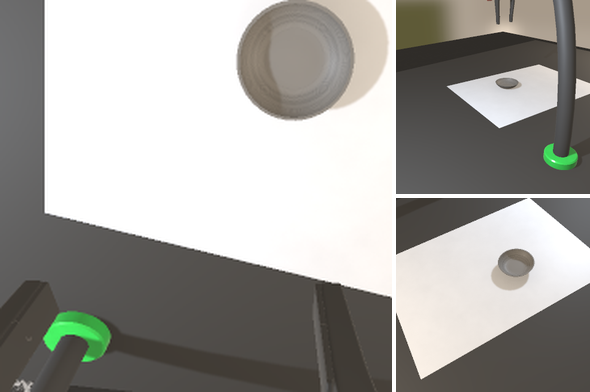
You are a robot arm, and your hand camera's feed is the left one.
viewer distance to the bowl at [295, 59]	13.4 inches.
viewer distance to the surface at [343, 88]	12.8 inches.
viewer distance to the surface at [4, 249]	21.8 inches.
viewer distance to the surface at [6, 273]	22.8 inches.
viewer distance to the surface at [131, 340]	24.3 inches.
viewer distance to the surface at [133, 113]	16.1 inches.
